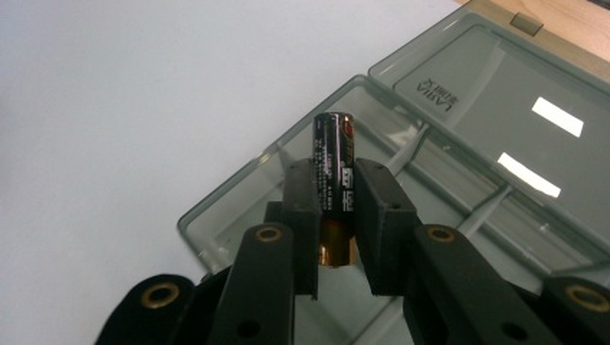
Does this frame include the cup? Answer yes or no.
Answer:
no
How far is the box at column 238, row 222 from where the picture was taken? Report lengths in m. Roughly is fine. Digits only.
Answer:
0.19
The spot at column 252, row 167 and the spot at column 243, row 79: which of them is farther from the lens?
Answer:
spot at column 243, row 79
